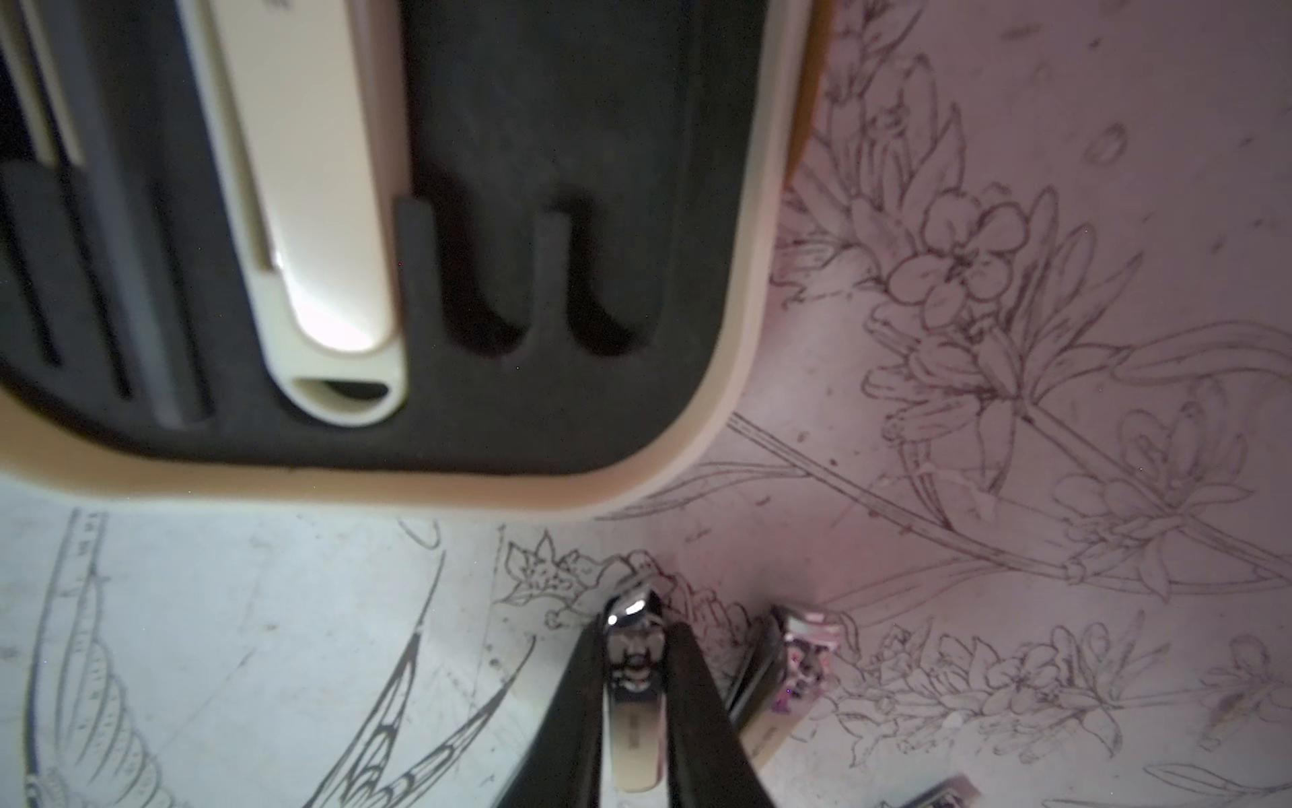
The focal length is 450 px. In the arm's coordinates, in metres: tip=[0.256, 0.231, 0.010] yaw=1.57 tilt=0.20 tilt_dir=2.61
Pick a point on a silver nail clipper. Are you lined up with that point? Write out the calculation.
Silver nail clipper: pixel (782, 680)
Going straight down, the gripper lands at: (639, 653)
Error right in the picture: about 0.029 m
Error up in the picture: about -0.004 m
Picture right, in the arm's axes = (cos(yaw), sin(yaw)) = (cos(1.57), sin(1.57)) = (0.001, 1.000)
Picture up, in the arm's axes = (-sin(yaw), cos(yaw)) = (-1.000, 0.001)
Move = error right * picture right + error up * picture up = 0.029 * (0.001, 1.000) + (-0.004) * (-1.000, 0.001) = (0.004, 0.029) m
Target = tip + move = (0.256, 0.231) + (0.004, 0.029) = (0.260, 0.260) m
Distance to move = sqrt(0.004^2 + 0.029^2) = 0.029 m
Lined up (within 0.02 m)? 0.029 >= 0.02, so no
